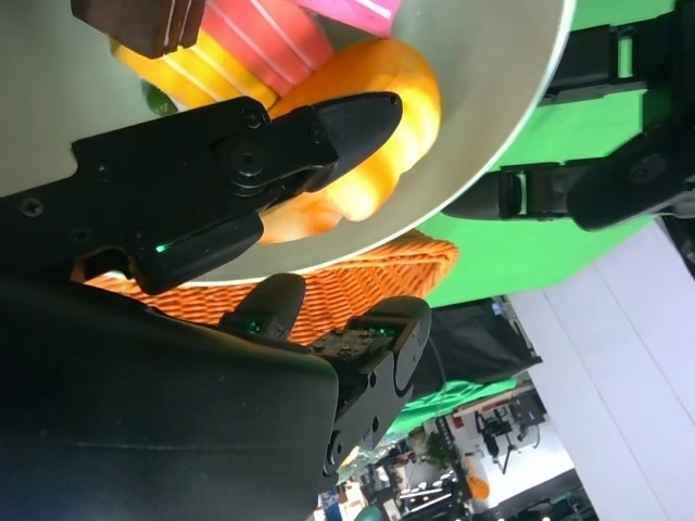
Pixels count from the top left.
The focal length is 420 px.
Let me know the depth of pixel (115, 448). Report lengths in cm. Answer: 5cm
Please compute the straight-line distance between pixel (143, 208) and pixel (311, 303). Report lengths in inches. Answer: 13in
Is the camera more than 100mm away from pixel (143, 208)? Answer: no
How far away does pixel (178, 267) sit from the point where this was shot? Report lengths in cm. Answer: 7cm
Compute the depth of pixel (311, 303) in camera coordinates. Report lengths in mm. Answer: 401mm
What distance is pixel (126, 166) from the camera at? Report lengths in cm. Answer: 7cm
